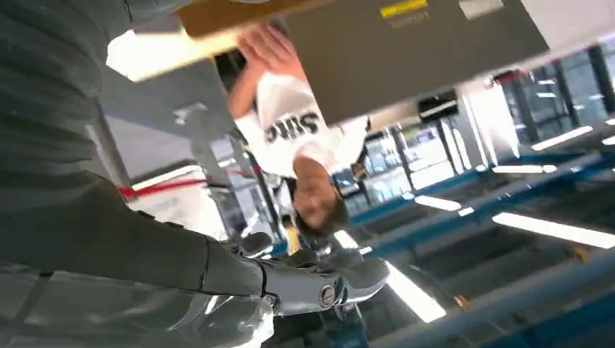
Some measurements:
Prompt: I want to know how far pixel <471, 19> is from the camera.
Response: 18.5 in

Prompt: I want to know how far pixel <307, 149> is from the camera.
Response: 49.1 in

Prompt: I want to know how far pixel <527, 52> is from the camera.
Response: 18.1 in

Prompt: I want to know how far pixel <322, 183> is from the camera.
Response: 49.6 in

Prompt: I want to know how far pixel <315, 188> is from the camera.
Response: 49.4 in

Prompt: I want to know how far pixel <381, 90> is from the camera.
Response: 17.5 in

